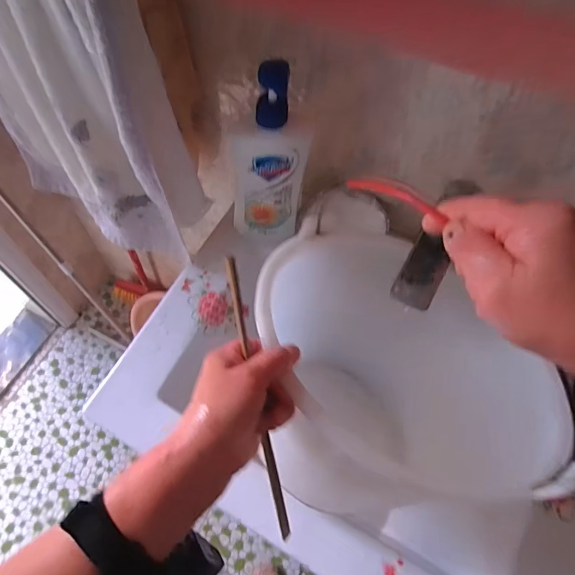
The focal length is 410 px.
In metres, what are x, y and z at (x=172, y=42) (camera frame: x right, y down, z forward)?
(-0.156, -0.318, 0.542)

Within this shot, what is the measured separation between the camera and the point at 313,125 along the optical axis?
1.877 ft

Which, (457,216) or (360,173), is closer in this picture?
(457,216)

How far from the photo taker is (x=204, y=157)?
71.1 centimetres

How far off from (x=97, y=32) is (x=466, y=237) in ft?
1.058

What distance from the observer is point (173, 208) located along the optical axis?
51.4 cm

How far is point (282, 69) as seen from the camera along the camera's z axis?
43.3cm

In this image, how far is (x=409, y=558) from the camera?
1.522 feet

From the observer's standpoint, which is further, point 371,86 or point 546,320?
point 371,86

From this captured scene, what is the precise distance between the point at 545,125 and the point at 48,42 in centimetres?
49.6

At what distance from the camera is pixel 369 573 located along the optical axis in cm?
44.8

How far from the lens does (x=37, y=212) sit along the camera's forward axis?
3.557ft

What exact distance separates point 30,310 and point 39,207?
49.5 centimetres

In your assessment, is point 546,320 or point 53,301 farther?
point 53,301

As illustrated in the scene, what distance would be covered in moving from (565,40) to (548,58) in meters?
0.018

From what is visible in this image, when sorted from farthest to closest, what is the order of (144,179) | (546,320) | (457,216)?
(144,179) → (457,216) → (546,320)

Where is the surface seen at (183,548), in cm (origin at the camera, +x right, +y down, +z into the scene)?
(-7.9, 19.5, 28.8)

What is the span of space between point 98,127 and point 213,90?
215 millimetres

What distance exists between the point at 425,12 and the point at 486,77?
87 mm

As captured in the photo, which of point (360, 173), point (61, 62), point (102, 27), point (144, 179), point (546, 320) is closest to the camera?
point (546, 320)

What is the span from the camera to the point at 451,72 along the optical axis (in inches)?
17.97

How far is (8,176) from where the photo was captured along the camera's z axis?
3.131ft

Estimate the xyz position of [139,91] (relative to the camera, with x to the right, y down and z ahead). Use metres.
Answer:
(-0.145, -0.186, 0.388)
